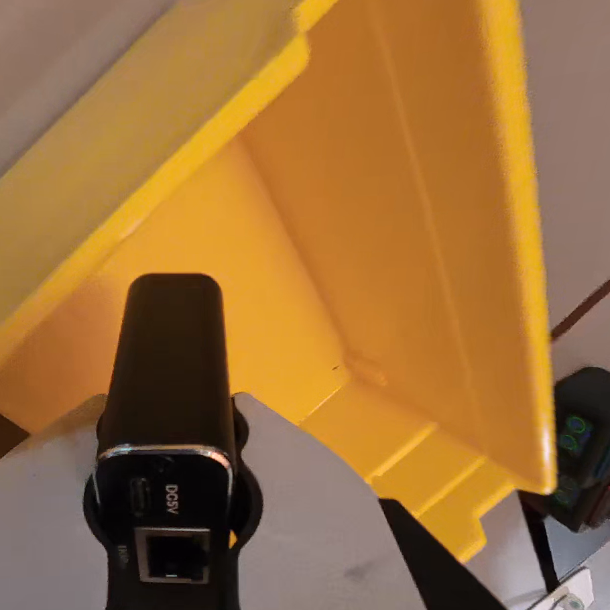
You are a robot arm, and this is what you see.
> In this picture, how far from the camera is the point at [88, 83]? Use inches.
About 6.9 inches from the camera.
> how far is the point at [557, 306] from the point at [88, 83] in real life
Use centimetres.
It's about 32.1 centimetres.
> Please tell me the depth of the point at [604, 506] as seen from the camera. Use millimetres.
The camera is 505 millimetres from the point at [604, 506].
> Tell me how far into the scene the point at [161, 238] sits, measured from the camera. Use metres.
That's 0.205 metres.
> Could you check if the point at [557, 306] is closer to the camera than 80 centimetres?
yes
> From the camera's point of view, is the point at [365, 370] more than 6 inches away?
yes
